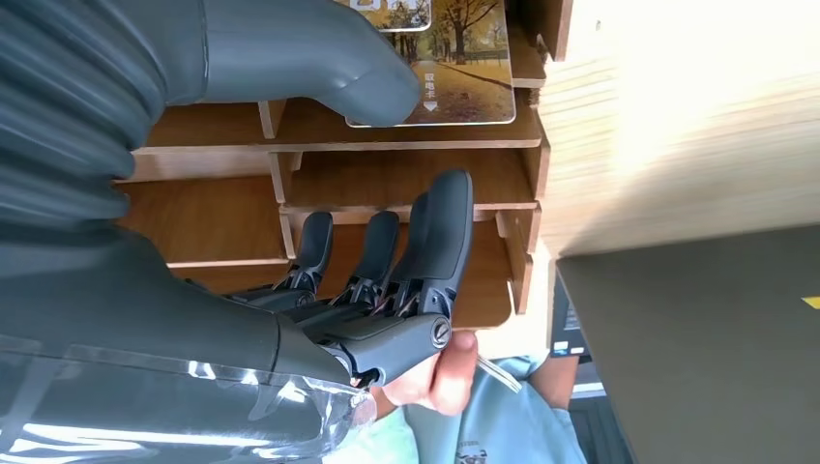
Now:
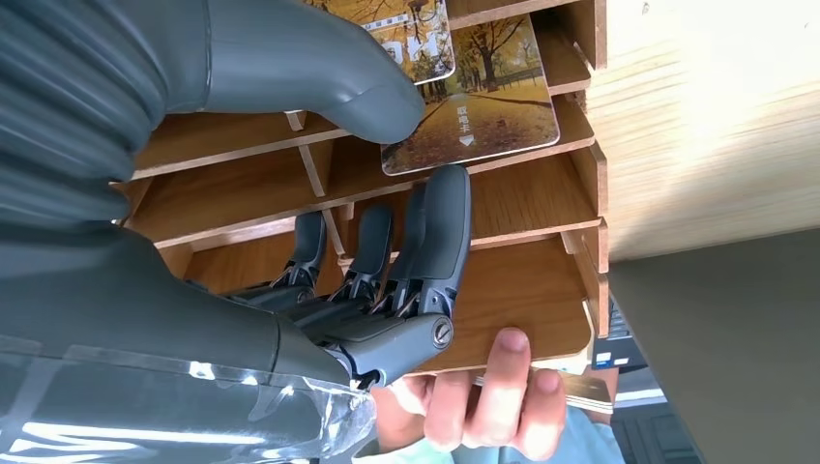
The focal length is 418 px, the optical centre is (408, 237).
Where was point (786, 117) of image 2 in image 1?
[722, 130]
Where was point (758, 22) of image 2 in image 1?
[697, 45]
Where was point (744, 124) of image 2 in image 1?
[686, 135]
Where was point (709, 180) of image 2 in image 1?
[655, 184]
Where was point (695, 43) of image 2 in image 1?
[642, 59]
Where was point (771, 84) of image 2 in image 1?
[709, 100]
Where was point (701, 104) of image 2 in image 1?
[648, 115]
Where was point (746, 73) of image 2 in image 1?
[688, 89]
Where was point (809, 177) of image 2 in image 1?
[743, 185]
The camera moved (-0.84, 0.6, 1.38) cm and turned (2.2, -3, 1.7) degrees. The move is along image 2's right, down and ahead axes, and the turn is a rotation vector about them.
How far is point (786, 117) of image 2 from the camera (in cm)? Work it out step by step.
Match in image 1: (722, 130)
Lens distortion: small
Corrected for the turn = (722, 130) rotated by (-2.2, 3, -1.7) degrees = (751, 133)
Parallax in x = 751 - 786 = -35 px
Pixels from centre = 751 - 408 = 343 px
Depth = (focal length × move right - pixels from centre × move ahead) / parallax = (418 × (-0.84) - 343 × 1.38) / (-35) = (-351.12 - 473.34) / (-35) = -824.46 / (-35) = 23.6 cm
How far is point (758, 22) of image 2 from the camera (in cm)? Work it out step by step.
Match in image 1: (697, 45)
Lens distortion: small
Corrected for the turn = (697, 45) rotated by (-2.2, 3, -1.7) degrees = (719, 48)
Parallax in x = 719 - 758 = -39 px
Pixels from centre = 719 - 408 = 311 px
Depth = (focal length × move right - pixels from centre × move ahead) / parallax = (418 × (-0.84) - 311 × 1.38) / (-39) = (-351.12 - 429.18) / (-39) = -780.3 / (-39) = 20.0 cm
